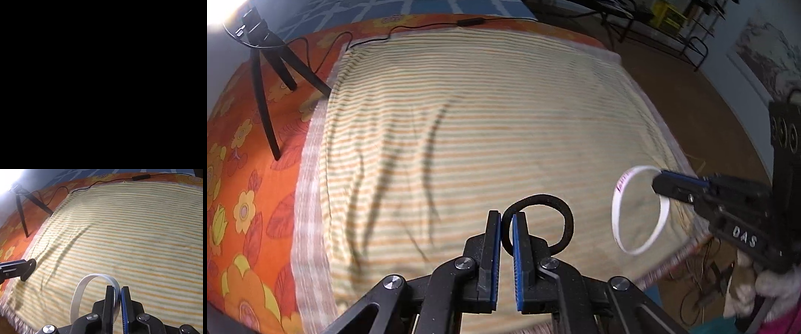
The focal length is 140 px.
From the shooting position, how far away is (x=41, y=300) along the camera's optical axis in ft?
0.85

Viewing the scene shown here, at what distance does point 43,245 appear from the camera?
0.37 m

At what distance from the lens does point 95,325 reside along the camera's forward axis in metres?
0.07

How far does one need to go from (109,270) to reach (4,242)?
549 millimetres

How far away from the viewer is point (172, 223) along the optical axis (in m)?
0.27

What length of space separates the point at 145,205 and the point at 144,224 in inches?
3.00

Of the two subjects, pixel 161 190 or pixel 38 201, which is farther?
pixel 38 201

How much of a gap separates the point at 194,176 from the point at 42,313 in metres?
0.66

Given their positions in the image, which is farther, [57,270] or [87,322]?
[57,270]

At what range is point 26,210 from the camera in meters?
0.65

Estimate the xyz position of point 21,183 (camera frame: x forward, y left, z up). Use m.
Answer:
(0.785, 0.574, 0.470)

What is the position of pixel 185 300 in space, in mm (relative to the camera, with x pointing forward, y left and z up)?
(178, -129, -76)

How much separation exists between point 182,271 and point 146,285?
0.07 meters

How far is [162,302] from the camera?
0.620ft

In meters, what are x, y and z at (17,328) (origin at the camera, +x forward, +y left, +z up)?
(0.247, 0.202, -0.177)

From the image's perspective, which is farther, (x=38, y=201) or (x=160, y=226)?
(x=38, y=201)

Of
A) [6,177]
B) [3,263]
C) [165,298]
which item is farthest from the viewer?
[6,177]

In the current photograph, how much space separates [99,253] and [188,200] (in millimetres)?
272

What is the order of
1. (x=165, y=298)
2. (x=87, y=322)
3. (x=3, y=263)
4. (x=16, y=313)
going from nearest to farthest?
(x=87, y=322), (x=3, y=263), (x=165, y=298), (x=16, y=313)

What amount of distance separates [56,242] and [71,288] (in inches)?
5.49

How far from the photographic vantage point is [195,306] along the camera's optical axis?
0.17 meters

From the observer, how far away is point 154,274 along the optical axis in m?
0.22

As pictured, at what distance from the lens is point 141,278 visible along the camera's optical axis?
0.23m
